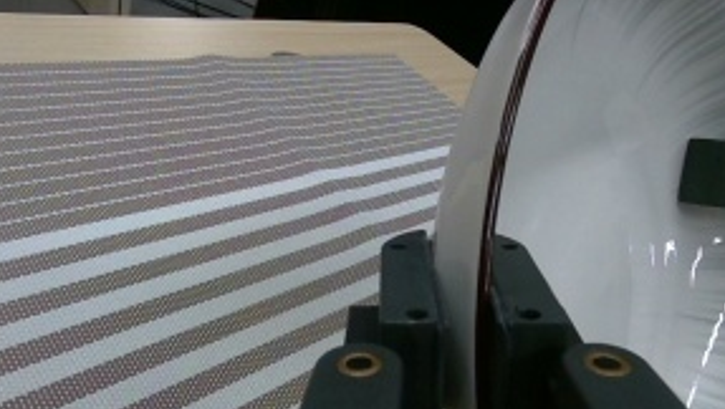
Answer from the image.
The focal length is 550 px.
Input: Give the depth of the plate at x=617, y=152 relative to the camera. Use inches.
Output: Approximately 6.9 inches.
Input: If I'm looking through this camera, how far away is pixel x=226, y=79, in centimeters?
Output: Approximately 44.0 centimeters.
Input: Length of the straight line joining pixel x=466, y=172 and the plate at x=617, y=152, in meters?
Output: Approximately 0.108 meters.
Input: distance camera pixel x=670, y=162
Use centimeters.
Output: Approximately 18.9 centimeters.
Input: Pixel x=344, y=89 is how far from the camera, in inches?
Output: Approximately 19.6 inches.
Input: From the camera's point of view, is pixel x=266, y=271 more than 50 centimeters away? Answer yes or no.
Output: No.
